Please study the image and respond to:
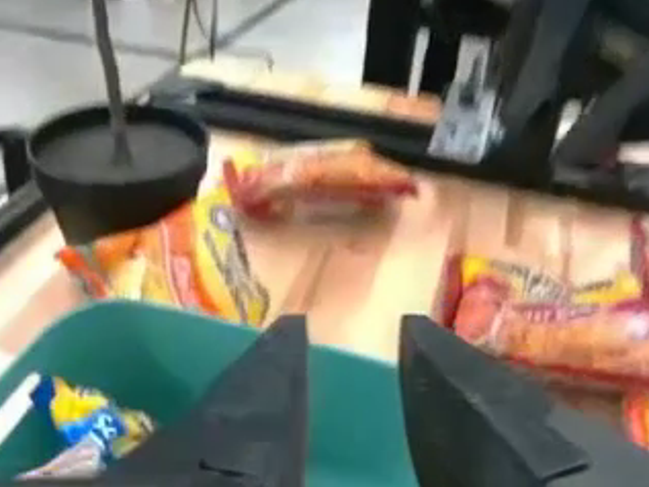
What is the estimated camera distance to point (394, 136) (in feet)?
2.220

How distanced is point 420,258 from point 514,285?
7.7 cm

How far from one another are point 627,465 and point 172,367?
302 millimetres

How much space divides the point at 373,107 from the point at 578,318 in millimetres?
389

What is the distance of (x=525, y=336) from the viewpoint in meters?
0.419

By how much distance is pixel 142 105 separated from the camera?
0.494 metres

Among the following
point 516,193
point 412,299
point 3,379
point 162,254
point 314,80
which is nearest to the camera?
point 3,379

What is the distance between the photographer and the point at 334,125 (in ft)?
2.250

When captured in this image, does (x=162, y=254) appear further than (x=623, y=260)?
No

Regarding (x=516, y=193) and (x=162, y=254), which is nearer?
(x=162, y=254)

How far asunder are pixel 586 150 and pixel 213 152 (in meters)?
0.434

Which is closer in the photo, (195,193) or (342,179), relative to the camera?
(195,193)

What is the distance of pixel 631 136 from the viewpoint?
279 mm

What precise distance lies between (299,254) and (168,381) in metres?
0.190

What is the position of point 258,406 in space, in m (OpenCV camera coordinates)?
(-0.007, 0.018, 0.073)

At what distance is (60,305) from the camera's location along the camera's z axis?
17.29 inches

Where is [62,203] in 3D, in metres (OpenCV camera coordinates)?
(-0.168, -0.026, 0.417)

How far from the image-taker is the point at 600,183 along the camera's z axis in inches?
23.93

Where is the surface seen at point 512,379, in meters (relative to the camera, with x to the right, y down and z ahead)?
(0.023, 0.016, 0.082)

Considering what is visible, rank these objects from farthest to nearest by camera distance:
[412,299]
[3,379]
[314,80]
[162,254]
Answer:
[314,80] > [412,299] > [162,254] > [3,379]

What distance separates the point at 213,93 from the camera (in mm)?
720

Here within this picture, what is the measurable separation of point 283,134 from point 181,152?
229mm

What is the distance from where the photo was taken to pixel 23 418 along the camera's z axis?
293 millimetres
